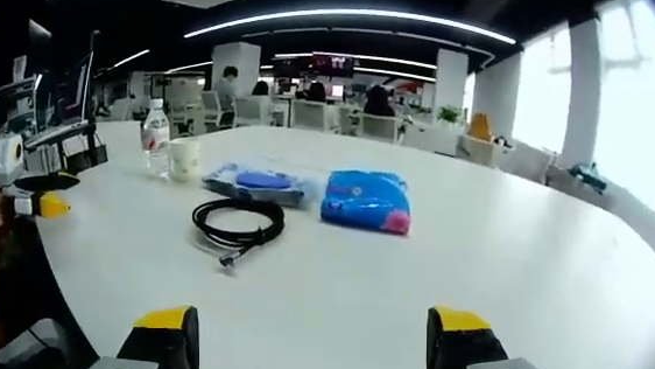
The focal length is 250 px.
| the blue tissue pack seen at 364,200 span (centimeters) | 12.8 |
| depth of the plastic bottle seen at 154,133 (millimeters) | 451 |
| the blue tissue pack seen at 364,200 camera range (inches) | 14.2 |
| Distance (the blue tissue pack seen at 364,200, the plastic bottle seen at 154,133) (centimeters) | 45.4 |
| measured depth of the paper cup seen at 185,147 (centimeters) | 45.7 |
